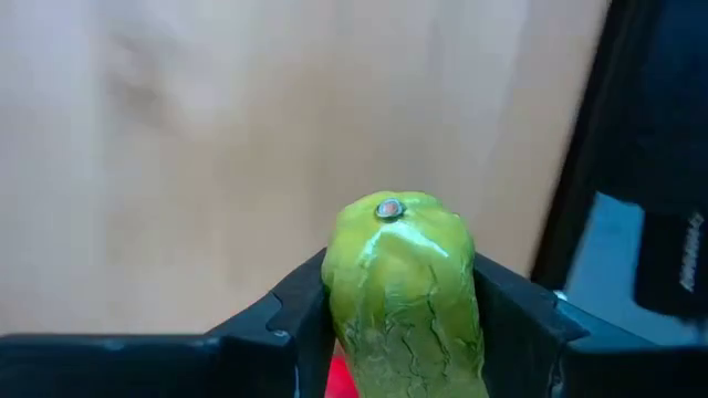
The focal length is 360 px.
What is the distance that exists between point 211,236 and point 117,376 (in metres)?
0.151

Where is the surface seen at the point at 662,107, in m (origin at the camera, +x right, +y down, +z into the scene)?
(0.185, -0.058, 0.216)

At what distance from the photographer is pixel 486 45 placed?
0.181 metres

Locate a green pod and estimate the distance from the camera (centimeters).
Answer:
(404, 281), 7.6 centimeters

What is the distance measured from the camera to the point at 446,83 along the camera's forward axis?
18.2 cm

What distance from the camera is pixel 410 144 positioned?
0.189 m

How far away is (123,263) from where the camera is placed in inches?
6.91

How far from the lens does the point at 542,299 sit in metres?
0.071

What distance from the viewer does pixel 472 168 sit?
7.98 inches

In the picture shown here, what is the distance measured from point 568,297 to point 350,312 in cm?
23.2

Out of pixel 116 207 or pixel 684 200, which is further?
pixel 684 200

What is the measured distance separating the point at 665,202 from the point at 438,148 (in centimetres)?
17.6

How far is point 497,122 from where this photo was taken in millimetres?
196

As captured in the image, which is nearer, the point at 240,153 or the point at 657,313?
the point at 240,153

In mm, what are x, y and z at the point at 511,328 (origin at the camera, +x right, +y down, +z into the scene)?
(29, 24, 66)

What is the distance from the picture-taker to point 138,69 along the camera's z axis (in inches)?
5.89

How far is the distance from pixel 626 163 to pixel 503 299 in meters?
0.212

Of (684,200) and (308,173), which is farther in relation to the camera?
(684,200)
